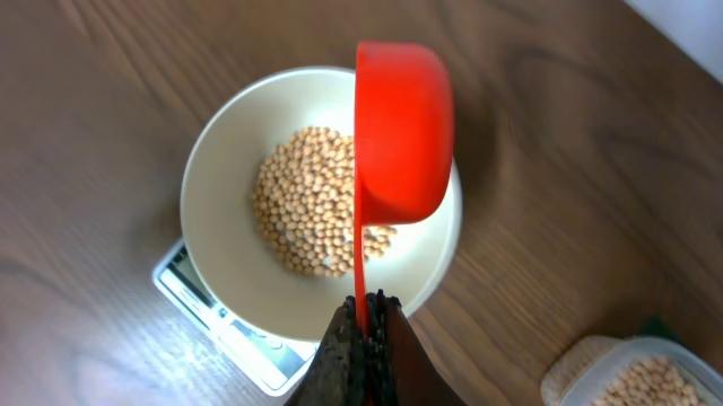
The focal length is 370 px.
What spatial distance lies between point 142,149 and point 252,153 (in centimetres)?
13.4

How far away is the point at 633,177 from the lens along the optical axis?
320 mm

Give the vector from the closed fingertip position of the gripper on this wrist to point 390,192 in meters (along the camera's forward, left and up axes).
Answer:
(0.005, -0.009, 0.037)

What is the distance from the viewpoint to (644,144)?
320 millimetres

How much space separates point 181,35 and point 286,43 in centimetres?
9.6

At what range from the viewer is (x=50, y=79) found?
1.083 feet

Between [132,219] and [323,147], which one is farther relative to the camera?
[132,219]

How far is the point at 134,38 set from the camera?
330 mm

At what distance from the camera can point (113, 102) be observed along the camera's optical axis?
32.9 cm

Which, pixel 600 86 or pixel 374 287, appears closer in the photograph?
pixel 374 287

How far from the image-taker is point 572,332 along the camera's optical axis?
319 millimetres

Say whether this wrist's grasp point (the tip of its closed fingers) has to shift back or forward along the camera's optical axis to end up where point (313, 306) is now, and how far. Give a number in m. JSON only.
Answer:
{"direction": "forward", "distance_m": 0.159}

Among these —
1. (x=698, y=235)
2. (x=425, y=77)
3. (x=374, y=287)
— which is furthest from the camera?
(x=698, y=235)

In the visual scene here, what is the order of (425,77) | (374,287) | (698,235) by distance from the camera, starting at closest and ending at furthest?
1. (425,77)
2. (374,287)
3. (698,235)

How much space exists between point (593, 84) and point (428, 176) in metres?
0.308

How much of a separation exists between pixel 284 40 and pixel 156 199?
0.600 ft

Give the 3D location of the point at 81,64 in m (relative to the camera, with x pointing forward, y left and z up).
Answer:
(0.330, 0.251, 0.124)

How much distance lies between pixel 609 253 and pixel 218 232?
32.4 cm

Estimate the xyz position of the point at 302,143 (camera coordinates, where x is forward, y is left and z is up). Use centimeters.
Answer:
(27.6, 4.2, 4.3)

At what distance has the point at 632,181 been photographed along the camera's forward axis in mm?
320

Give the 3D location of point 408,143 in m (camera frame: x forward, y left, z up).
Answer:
(0.097, -0.013, 0.015)

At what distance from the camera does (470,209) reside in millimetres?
322

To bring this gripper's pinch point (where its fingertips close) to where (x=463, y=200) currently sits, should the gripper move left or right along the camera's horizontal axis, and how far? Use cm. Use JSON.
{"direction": "right", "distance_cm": 9.3}

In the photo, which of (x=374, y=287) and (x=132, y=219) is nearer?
(x=374, y=287)

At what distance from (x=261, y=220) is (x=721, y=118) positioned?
0.403 m

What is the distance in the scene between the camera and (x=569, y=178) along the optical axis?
1.054 ft

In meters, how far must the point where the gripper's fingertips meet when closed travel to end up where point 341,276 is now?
0.185
